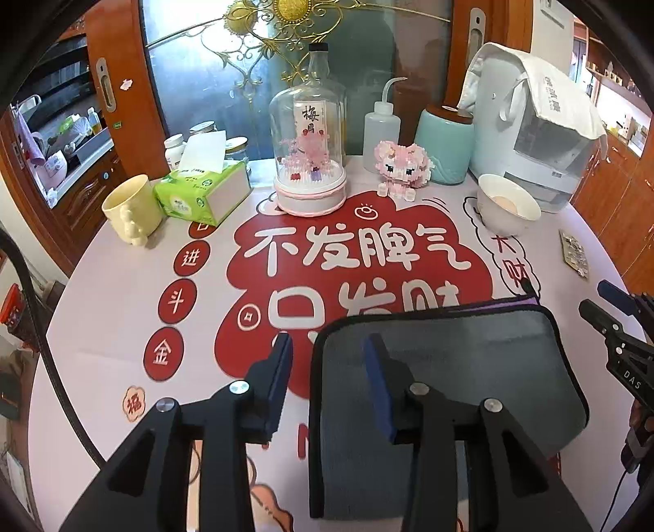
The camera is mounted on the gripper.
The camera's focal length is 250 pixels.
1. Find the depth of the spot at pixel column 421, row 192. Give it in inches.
~15.2 inches
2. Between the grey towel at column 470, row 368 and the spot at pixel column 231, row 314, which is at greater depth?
the spot at pixel column 231, row 314
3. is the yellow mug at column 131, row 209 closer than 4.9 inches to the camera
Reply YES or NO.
NO
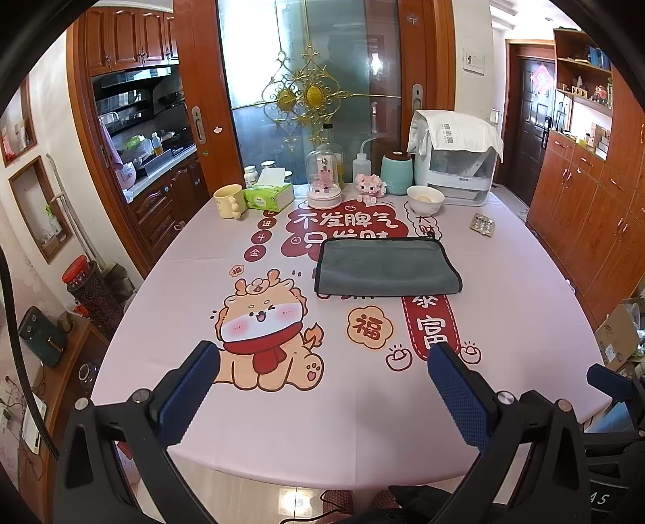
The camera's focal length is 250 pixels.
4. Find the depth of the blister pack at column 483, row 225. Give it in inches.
~24.6 inches
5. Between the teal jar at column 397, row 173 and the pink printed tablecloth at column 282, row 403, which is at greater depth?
the teal jar
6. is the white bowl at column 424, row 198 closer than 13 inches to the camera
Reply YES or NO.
NO
